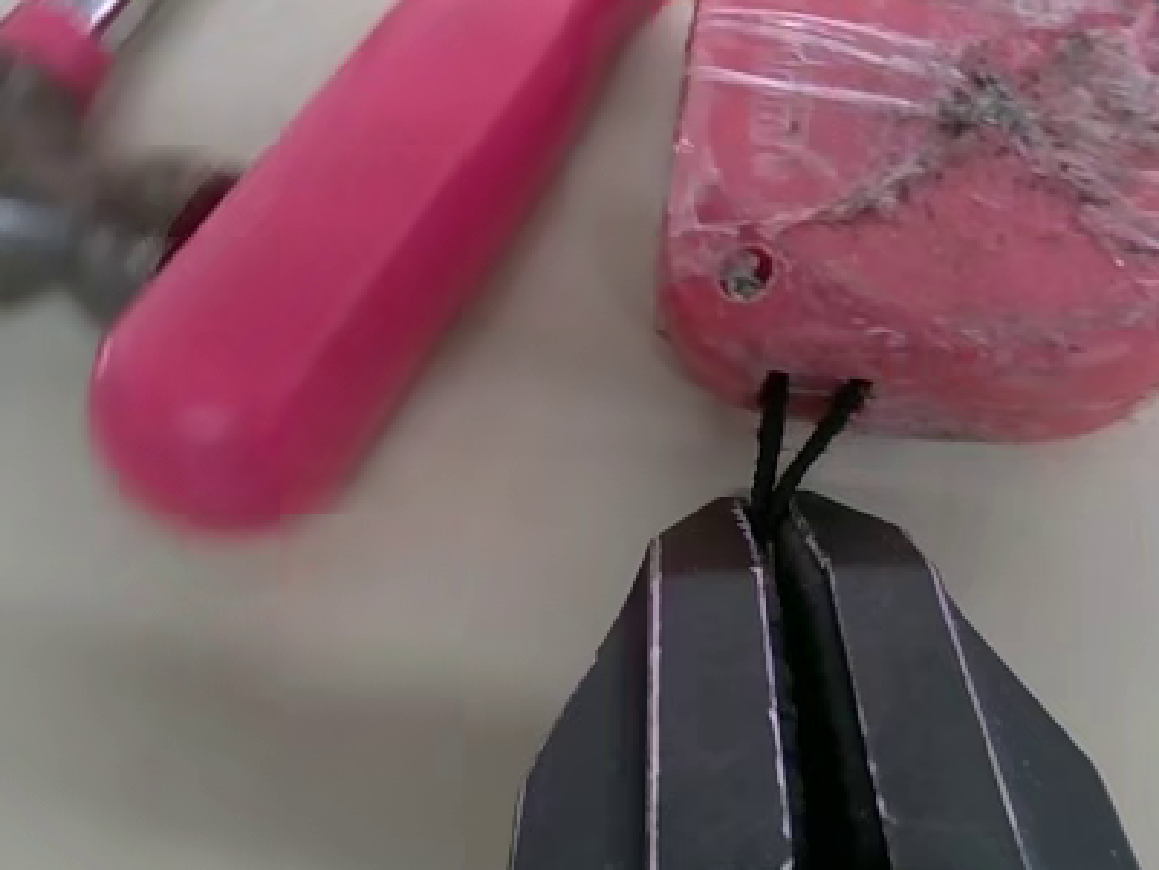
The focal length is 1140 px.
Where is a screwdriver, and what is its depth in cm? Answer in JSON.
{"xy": [250, 380], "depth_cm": 9.3}
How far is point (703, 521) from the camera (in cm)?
9.2
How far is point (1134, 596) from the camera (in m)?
0.10
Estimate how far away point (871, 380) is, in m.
0.10
